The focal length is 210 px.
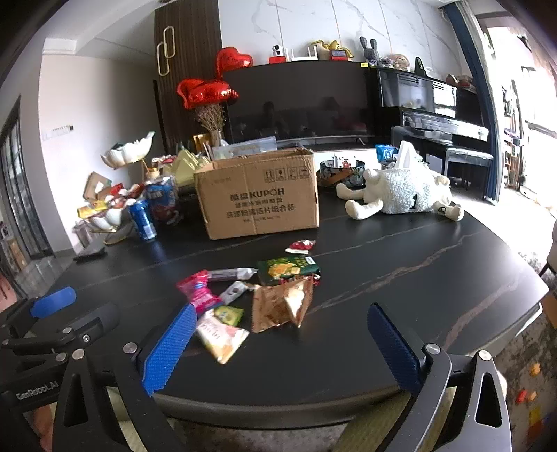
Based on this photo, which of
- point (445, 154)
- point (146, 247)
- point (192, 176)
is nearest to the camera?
point (146, 247)

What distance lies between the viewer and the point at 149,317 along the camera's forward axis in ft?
0.905

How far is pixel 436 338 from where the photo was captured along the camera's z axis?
191 mm

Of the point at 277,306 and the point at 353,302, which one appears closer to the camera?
the point at 277,306

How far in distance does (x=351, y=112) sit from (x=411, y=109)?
0.557 metres

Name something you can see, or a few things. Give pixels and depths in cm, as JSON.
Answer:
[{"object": "pink pack", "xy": [198, 292], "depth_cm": 28.4}, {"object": "cream pack", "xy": [220, 335], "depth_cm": 23.0}, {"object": "plush sheep", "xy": [400, 191], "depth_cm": 42.5}, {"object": "open cardboard box", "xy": [259, 193], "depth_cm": 39.3}, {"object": "orange-brown bag", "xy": [280, 302], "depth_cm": 23.9}, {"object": "green pack", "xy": [287, 267], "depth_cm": 31.9}]

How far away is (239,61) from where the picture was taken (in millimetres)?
1265

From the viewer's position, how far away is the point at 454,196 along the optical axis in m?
1.517

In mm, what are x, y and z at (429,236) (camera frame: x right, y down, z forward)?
(305, -6, 367)

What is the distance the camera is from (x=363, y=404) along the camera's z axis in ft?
0.514

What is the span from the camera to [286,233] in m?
0.444

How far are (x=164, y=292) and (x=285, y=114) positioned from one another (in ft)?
5.535

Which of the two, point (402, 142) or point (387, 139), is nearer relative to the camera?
point (402, 142)

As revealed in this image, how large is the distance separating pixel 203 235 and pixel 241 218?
128 millimetres

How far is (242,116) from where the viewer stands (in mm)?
1553

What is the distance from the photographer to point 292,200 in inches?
15.81

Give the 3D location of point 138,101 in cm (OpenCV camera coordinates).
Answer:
(-232.2, -224.6, 234.3)

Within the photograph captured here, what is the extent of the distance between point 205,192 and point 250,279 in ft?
0.625
